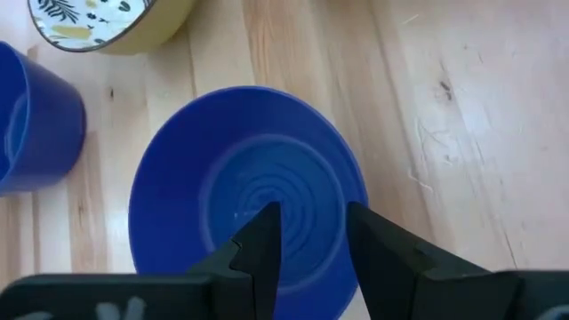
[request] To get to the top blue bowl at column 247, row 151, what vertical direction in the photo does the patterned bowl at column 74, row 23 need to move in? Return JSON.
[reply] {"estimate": "down"}
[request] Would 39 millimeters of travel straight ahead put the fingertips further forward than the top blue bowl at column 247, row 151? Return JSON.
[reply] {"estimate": false}
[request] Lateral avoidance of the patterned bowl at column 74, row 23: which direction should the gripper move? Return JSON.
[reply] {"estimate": "right"}
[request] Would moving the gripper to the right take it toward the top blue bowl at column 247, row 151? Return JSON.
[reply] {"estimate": false}
